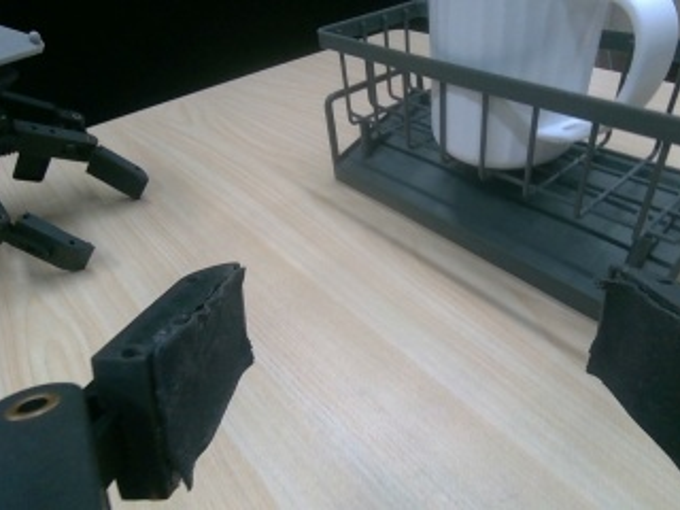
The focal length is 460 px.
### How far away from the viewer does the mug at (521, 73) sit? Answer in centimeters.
Roughly 20.0 cm from the viewpoint.

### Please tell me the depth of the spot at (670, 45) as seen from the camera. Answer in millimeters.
Close to 163 mm.

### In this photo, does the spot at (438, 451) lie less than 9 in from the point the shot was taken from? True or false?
true

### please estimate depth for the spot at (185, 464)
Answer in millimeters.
The depth is 73 mm.

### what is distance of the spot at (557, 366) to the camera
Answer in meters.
0.199 m or so.

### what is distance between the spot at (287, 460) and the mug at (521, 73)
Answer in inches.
About 7.6 in.

